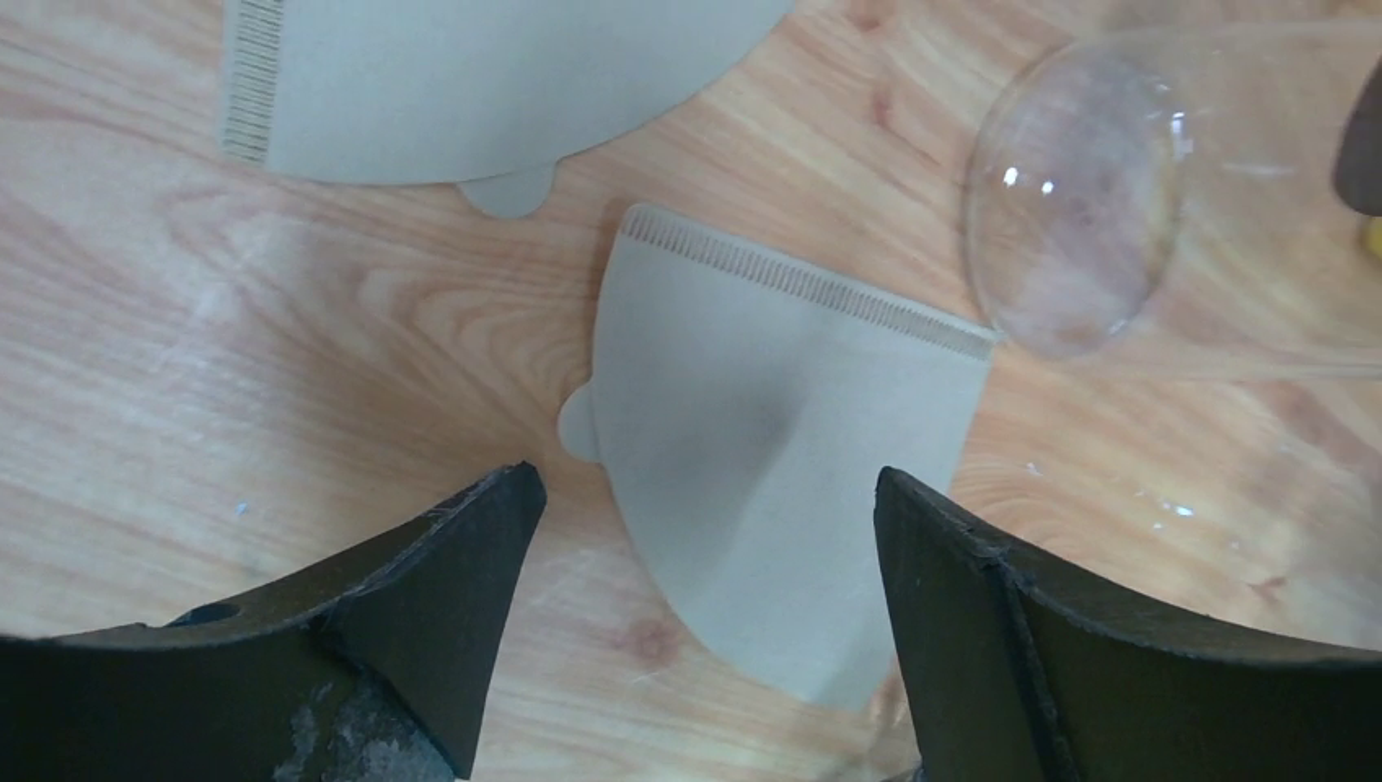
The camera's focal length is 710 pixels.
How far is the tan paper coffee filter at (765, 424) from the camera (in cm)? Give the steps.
Actual span ≈ 9.9 cm
Edge pixels: (700, 641), (814, 266)
Span in the image = √((814 − 700)² + (641 − 266)²) = 392 px
Distance = focal length × actual span / span in the image = 710 × 9.9 / 392 = 17.9 cm
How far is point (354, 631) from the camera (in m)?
0.07
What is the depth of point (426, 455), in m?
0.14
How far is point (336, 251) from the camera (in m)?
0.13
